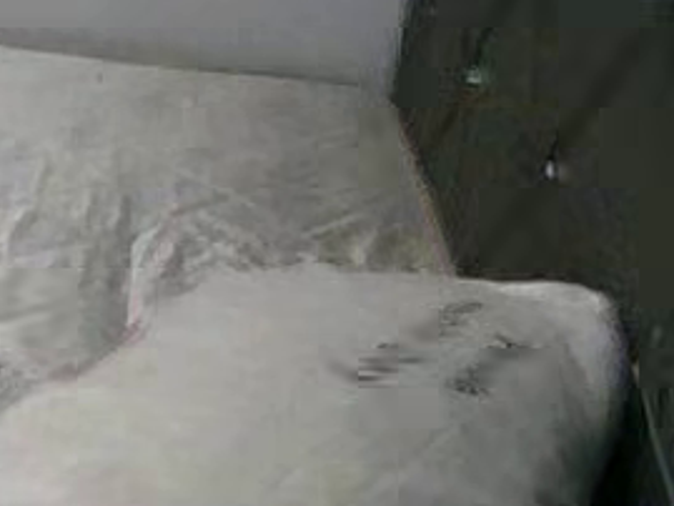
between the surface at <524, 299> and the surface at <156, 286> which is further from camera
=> the surface at <156, 286>
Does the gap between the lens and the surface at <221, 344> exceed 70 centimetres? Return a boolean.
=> false
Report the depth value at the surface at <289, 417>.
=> roughly 49.4 centimetres
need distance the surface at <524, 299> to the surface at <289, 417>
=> roughly 23.8 centimetres
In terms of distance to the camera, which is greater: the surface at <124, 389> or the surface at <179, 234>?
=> the surface at <179, 234>
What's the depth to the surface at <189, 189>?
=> roughly 108.8 centimetres
